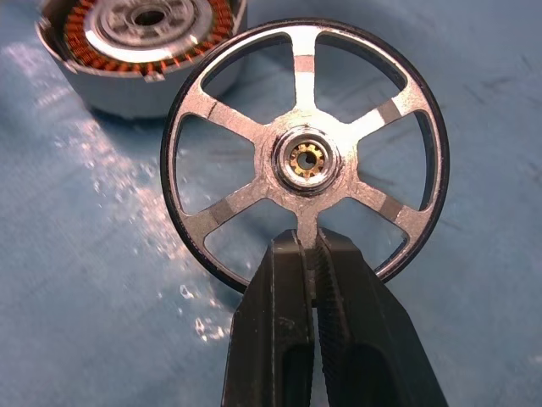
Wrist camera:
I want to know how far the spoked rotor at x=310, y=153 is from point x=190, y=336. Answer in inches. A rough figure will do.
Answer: Approximately 3 inches.
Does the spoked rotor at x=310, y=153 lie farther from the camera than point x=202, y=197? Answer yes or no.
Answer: No
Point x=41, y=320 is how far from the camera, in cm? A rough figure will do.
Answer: I'd say 13 centimeters.
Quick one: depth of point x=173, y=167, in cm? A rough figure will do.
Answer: Looks like 10 centimeters.
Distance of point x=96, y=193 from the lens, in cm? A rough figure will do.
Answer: Estimated at 15 centimeters.
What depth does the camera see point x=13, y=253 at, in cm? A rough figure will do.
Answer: Depth: 14 centimeters.
